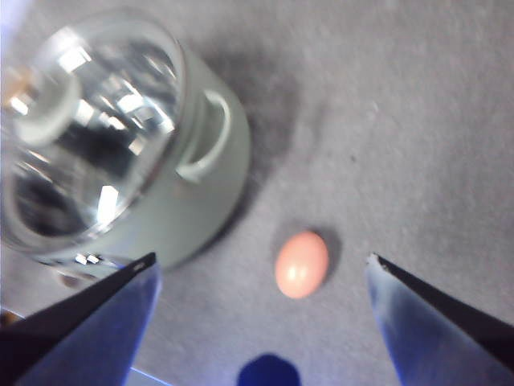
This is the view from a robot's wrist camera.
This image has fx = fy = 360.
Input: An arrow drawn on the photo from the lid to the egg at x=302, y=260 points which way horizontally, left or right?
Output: Right
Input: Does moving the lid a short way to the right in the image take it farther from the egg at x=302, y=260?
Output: No
